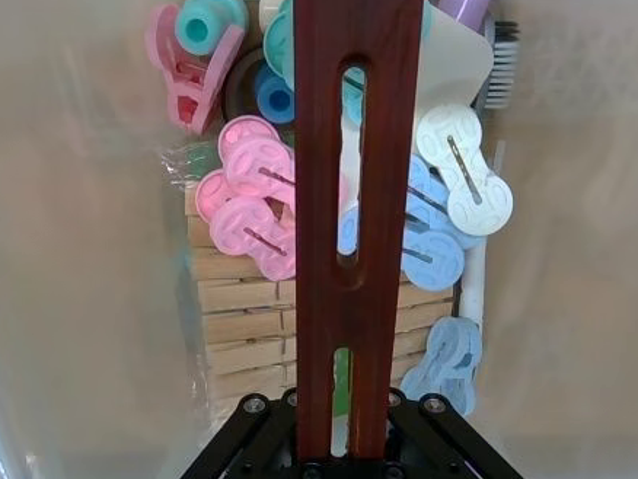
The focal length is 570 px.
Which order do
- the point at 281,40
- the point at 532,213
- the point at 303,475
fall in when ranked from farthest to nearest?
the point at 532,213, the point at 281,40, the point at 303,475

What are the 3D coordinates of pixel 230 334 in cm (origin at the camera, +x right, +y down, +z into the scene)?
(-4.1, 4.4, 26.1)

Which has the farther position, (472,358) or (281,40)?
(472,358)

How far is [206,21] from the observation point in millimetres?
217

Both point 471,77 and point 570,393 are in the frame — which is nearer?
point 471,77

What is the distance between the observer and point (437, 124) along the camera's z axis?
22.4cm

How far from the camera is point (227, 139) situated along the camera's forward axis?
9.14 inches

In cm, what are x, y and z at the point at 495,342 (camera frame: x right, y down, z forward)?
(9.3, 5.5, 30.1)

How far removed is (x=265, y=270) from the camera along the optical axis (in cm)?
23.8

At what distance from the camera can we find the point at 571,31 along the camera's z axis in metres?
0.242

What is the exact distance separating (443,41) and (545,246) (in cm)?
11.8

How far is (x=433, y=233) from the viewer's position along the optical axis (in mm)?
231

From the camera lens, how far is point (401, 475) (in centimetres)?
12.1

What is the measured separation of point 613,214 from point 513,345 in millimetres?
82

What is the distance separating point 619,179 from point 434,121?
0.101m

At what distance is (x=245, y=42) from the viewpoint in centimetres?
23.6

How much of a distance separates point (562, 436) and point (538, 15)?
22.6cm

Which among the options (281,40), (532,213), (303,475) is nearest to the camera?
(303,475)

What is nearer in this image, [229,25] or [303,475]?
[303,475]

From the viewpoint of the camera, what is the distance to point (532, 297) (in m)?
0.290

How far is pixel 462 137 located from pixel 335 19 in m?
0.139

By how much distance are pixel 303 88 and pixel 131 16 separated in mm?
163

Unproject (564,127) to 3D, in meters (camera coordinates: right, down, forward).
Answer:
(0.108, -0.049, 0.258)
